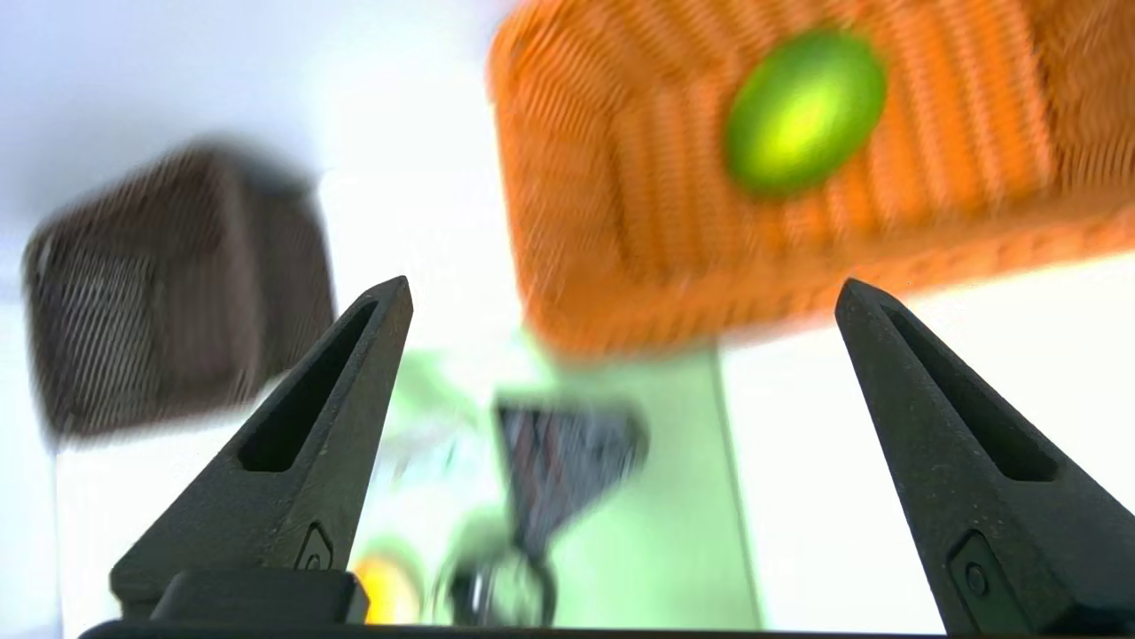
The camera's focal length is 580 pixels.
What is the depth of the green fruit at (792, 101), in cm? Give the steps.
Real size ≈ 6.3 cm
Edges: (757, 66), (849, 158)
Size in the image = sqrt((849 - 757)^2 + (158 - 66)^2) = 130 px
Distance from the camera = focal length * real size / size in the image = 580 * 6.3 / 130 = 28.1 cm
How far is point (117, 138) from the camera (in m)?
0.403
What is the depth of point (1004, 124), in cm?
28.1
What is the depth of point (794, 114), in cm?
26.7
